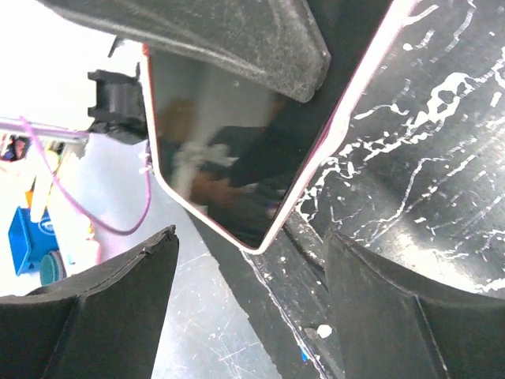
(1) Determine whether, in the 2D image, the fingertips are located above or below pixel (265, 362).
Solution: above
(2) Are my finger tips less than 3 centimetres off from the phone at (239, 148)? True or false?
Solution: false
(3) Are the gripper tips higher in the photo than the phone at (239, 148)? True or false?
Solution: false
